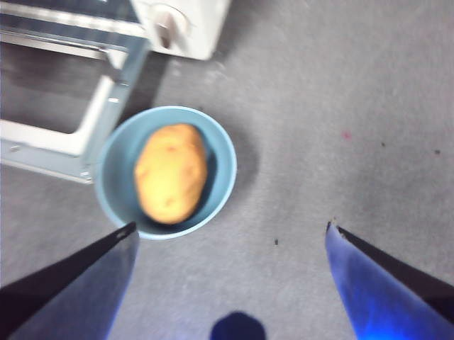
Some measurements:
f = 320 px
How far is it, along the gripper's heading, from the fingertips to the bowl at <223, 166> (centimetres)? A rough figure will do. 17
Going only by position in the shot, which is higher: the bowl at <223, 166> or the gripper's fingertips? the bowl at <223, 166>
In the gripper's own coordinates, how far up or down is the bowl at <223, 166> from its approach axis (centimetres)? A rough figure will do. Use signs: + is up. -4
